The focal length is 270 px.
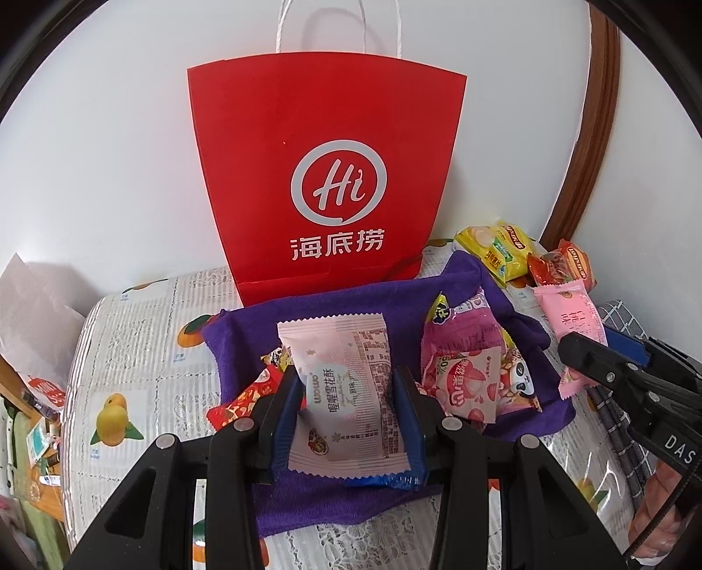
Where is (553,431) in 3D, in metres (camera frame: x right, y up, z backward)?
(0.230, -0.141, -0.208)

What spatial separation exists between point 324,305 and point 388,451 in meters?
0.203

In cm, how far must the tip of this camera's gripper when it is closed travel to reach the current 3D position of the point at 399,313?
19.1

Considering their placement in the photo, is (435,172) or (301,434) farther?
(435,172)

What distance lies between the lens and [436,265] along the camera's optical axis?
0.397m

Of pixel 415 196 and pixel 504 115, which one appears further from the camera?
pixel 504 115

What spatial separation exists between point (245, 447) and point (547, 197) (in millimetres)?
693

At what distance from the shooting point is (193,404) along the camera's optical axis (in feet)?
0.744

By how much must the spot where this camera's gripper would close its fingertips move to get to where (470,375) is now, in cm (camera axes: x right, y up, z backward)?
(10.8, -2.7, -8.0)

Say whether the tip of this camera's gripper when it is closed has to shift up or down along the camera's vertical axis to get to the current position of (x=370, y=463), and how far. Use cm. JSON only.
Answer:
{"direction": "down", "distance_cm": 3.2}

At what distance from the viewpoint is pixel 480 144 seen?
13.20 inches

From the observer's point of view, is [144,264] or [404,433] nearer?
[404,433]

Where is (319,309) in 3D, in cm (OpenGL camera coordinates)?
(-2.8, -0.5, -28.7)

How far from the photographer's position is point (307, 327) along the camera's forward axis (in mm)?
128

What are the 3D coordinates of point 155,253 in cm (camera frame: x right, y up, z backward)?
(-27.6, 7.4, -31.5)

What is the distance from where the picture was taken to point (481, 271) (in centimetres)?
32.8

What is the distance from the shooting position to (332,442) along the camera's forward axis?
0.097 meters

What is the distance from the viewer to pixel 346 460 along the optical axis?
0.099 meters

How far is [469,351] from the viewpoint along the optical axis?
24.4 cm

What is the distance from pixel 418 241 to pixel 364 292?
8.5 cm

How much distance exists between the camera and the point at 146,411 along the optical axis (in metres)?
0.211

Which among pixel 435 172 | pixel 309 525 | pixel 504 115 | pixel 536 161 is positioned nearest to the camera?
pixel 309 525

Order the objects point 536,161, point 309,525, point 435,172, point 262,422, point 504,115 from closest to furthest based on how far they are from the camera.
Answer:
point 262,422, point 309,525, point 435,172, point 504,115, point 536,161

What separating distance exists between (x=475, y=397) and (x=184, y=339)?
315 millimetres

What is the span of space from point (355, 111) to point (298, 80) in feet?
0.164

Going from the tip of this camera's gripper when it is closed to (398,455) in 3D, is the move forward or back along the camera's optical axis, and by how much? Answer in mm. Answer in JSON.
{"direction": "back", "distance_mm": 33}

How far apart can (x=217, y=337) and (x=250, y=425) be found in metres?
0.200
